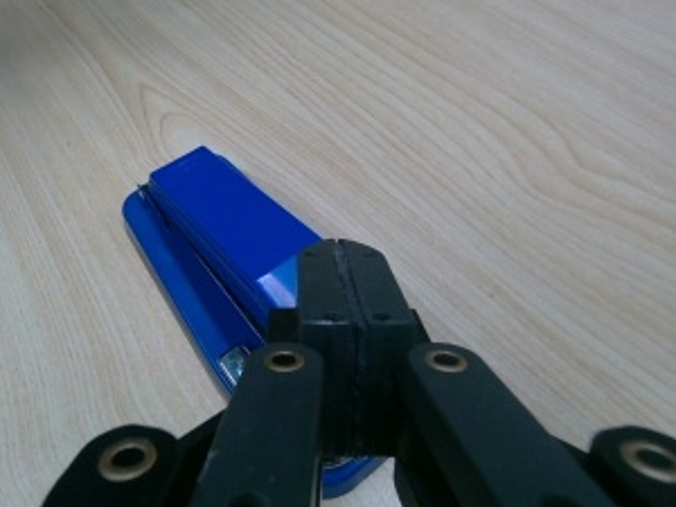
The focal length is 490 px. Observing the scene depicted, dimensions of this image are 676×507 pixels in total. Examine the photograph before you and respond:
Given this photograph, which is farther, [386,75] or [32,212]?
[386,75]

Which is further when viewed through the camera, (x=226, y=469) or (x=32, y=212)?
(x=32, y=212)

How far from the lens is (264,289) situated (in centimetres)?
13.9

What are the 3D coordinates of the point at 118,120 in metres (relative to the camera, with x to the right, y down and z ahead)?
(-0.108, -0.065, 0.231)

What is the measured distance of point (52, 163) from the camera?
21.4 centimetres

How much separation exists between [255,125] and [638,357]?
0.578 feet

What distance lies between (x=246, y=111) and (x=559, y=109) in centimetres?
14.6

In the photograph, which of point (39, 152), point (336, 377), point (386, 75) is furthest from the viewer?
point (386, 75)

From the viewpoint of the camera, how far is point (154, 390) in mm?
155

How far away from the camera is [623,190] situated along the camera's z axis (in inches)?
8.10

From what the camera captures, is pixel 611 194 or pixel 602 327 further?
pixel 611 194

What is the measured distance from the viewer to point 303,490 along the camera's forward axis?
0.158ft

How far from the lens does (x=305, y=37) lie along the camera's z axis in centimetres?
27.1

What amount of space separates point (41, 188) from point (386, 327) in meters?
0.19

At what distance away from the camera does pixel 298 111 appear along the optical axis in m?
0.23

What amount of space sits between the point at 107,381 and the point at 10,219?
0.306ft

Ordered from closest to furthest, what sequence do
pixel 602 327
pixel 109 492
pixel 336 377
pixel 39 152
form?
pixel 109 492 < pixel 336 377 < pixel 602 327 < pixel 39 152

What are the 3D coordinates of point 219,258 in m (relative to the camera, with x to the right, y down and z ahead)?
(-0.038, 0.001, 0.155)

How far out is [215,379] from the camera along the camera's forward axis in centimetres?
15.8

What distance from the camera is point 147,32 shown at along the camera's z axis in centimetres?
27.5

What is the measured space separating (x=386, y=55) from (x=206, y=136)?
4.17 inches

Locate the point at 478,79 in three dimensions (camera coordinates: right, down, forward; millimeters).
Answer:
(69, -86, 247)

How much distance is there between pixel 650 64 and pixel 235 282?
23.5cm
